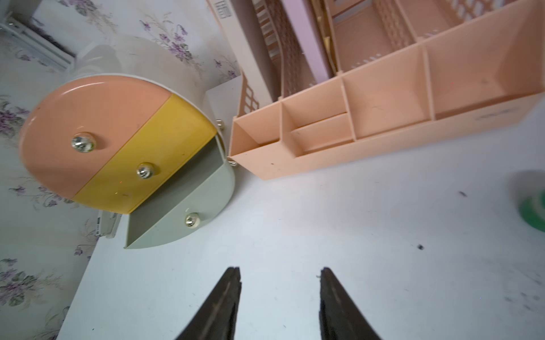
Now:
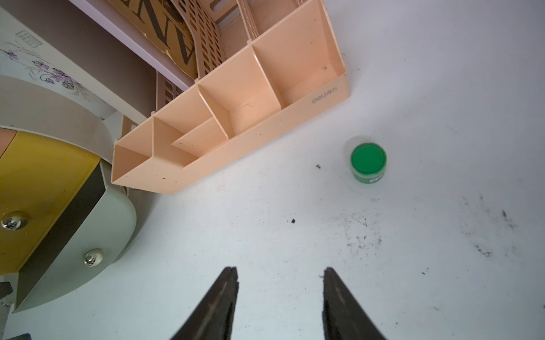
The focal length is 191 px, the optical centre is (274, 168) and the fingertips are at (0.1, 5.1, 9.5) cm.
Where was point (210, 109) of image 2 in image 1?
[346, 105]
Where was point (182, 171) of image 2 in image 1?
[292, 161]
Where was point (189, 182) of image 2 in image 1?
[289, 172]
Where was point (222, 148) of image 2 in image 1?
[343, 148]
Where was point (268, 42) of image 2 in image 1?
[442, 42]
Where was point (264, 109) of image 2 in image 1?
[400, 116]
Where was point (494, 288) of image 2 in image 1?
out of view
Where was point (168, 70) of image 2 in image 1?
[320, 58]
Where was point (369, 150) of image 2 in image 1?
out of view
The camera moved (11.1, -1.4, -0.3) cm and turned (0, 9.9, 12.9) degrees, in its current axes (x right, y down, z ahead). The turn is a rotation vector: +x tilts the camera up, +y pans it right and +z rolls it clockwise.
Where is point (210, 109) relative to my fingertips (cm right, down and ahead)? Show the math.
Same point in image 1: (346, 105)
Lens distortion: small
With the camera's turn undone = (346, 105) rotated by (0, -9.9, -12.9) degrees = (296, 97)
Shift in x = 296 − 210 = 86 px
Pixels from centre = 296 − 274 = 22 px
Depth = (focal length × move right − pixels from centre × move ahead) / shift = (191 × 11.1 − 22 × (-0.3)) / 86 = (2120.1 − (-6.6)) / 86 = 2126.7 / 86 = 24.7 cm
Right of the camera ≈ -8.3 cm
Down from the camera ≈ -7.2 cm
From the fingertips = (right, down, depth) − fingertips = (-8.3, -7.2, 24.7) − (0.1, 5.1, 9.5) = (-8.4, -12.3, 15.2) cm
Between the fingers? no
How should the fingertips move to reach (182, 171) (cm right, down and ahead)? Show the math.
Same point in image 1: (292, 161)
Lens distortion: small
With the camera's turn undone = (292, 161) rotated by (0, -9.9, -12.9) degrees = (257, 161)
Shift in x = 257 − 182 = 75 px
Pixels from centre = 257 − 274 = -17 px
Depth = (focal length × move right − pixels from centre × move ahead) / shift = (191 × 11.1 − (-17) × (-0.3)) / 75 = (2120.1 − 5.1) / 75 = 2115 / 75 = 28.2 cm
Right of the camera = (x − centre x) × depth / focal length = (182 − 274) × 28.2 / 191 = -13.6 cm
Down from the camera = (y − centre y) × depth / focal length = (171 − 168) × 28.2 / 191 = 0.4 cm
From the fingertips = (right, down, depth) − fingertips = (-13.6, 0.4, 28.2) − (0.1, 5.1, 9.5) = (-13.7, -4.7, 18.7) cm
Between the fingers? no
